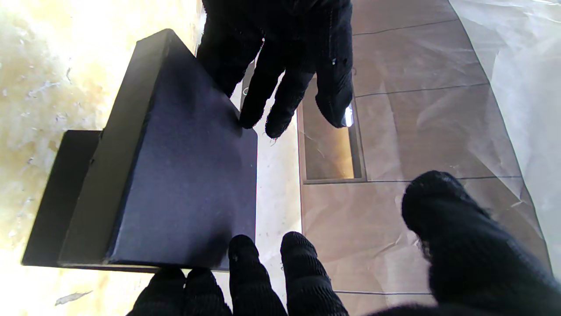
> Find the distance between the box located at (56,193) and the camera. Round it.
Looks like 24 cm.
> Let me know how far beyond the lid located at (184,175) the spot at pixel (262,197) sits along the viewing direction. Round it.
47 cm, approximately.
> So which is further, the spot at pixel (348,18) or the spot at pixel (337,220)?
Farther: the spot at pixel (337,220)
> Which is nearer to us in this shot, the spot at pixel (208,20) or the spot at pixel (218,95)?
Looks like the spot at pixel (208,20).
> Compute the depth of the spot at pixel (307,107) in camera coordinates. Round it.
It's 65 cm away.
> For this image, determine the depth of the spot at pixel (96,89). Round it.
It's 32 cm away.
